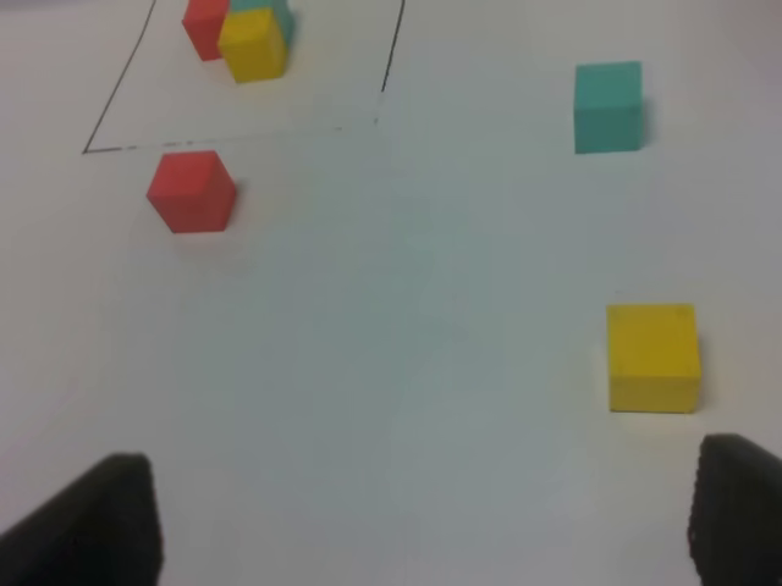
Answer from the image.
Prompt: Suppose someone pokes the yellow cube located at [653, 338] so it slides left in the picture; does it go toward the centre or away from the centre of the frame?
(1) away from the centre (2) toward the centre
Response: (2)

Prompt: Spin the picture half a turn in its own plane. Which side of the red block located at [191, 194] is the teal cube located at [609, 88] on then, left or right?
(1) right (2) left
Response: (2)

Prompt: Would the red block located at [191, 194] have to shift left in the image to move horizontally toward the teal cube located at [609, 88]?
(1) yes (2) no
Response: (2)

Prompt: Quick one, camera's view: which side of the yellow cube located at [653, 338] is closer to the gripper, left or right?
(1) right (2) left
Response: (2)

